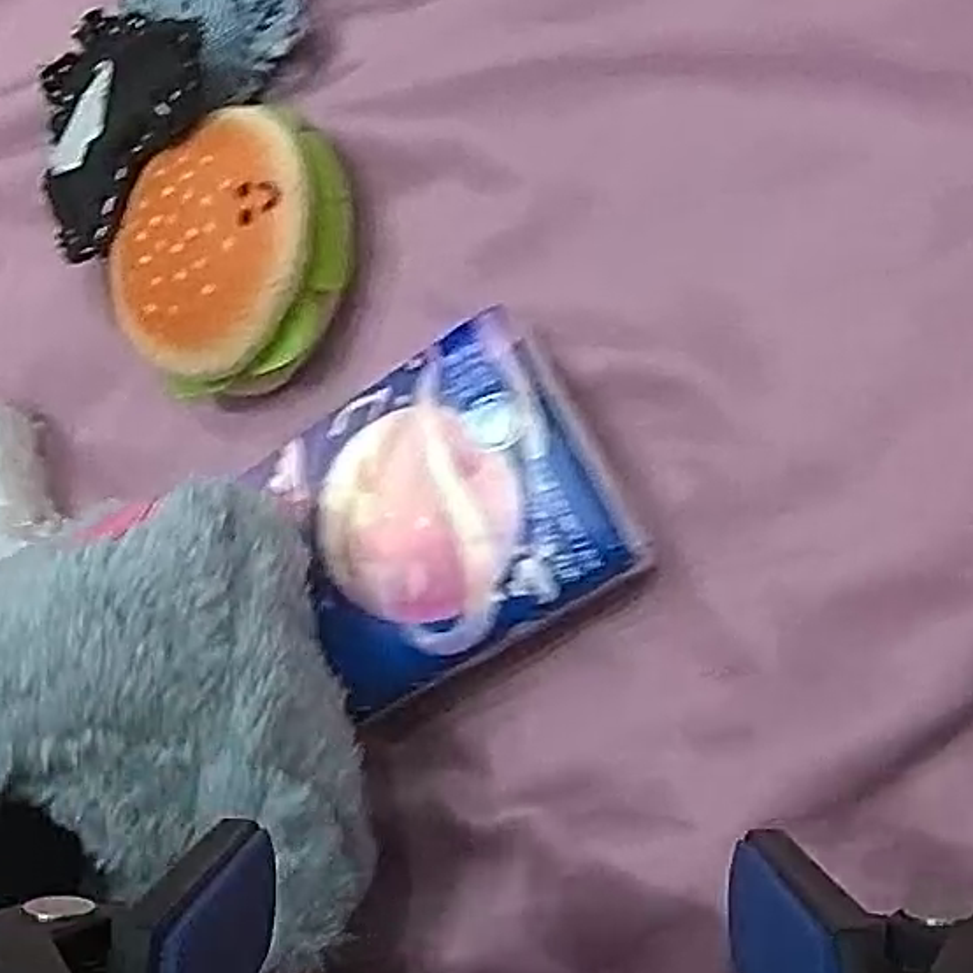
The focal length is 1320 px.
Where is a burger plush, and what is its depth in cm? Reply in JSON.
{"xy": [232, 252], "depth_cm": 24.2}
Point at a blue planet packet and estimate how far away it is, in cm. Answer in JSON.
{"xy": [457, 506], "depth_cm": 21.9}
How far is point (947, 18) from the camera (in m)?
0.221
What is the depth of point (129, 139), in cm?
25.9
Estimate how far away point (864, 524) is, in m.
0.206
